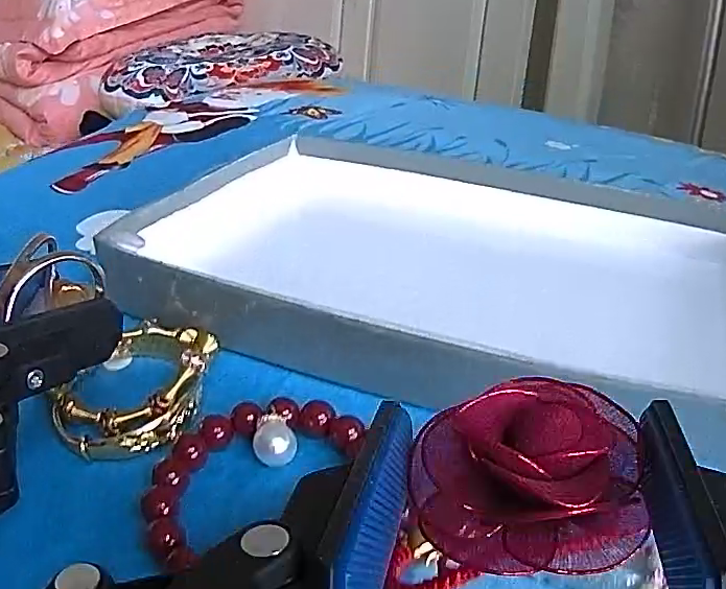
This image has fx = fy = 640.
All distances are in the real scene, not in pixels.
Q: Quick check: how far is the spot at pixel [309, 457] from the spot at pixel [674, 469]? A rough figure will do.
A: ~132 mm.
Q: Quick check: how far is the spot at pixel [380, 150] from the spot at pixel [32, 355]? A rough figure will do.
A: ~265 mm.
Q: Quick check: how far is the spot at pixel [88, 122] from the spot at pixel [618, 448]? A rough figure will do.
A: ~1067 mm.
